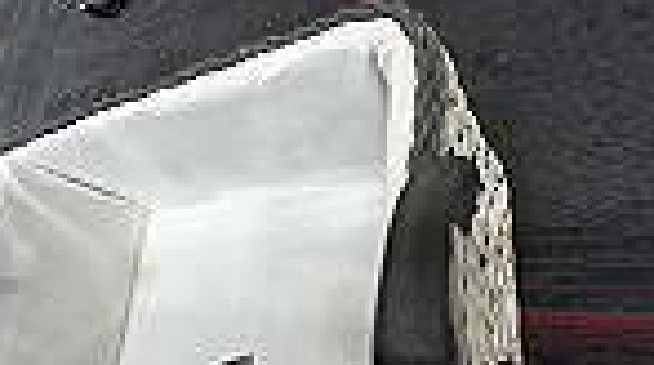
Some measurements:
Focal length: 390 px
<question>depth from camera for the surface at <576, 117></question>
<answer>27.6 centimetres.</answer>
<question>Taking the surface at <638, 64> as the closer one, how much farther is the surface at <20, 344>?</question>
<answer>4.4 centimetres.</answer>
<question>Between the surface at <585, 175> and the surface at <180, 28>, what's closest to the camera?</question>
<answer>The surface at <585, 175>.</answer>
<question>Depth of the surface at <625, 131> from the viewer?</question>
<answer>25.9 centimetres.</answer>
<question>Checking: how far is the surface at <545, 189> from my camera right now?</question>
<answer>27.0 centimetres.</answer>
